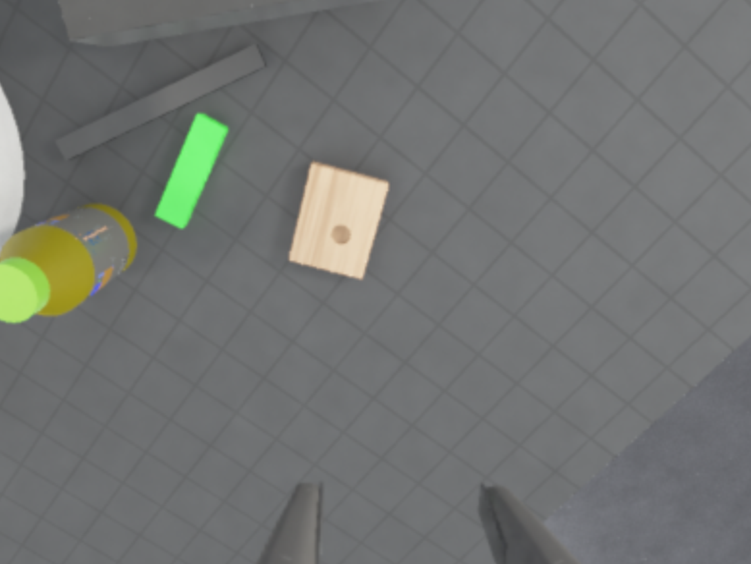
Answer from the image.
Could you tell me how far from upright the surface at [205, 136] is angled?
90 degrees
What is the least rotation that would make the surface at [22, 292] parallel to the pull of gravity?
89 degrees
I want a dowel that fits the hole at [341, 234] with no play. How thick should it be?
1.3 cm
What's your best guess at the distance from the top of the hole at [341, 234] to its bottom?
0.6 cm
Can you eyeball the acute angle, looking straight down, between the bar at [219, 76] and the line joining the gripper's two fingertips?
23 degrees
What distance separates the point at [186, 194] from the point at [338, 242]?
10.1 cm
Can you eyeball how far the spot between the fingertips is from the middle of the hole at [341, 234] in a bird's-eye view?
3.2 cm
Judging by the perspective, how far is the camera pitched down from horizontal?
73 degrees
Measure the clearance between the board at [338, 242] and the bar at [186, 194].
5.6 cm
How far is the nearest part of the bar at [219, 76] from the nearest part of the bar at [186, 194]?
0.8 cm
